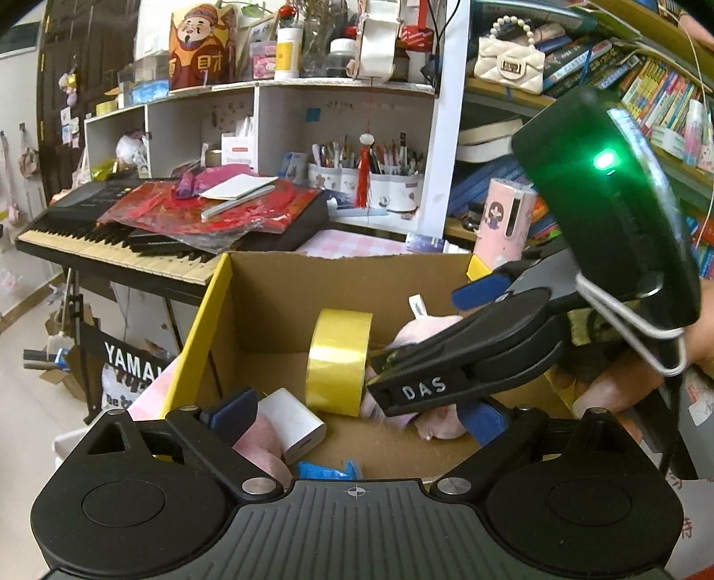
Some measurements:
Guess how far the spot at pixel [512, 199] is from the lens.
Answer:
45.8 centimeters
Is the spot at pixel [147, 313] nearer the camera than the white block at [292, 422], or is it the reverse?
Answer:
the white block at [292, 422]
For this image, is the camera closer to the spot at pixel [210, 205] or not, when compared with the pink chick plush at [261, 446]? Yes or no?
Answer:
no
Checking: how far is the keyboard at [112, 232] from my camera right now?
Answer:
55.9 centimeters
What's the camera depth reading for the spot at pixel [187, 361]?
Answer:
16.9 centimeters
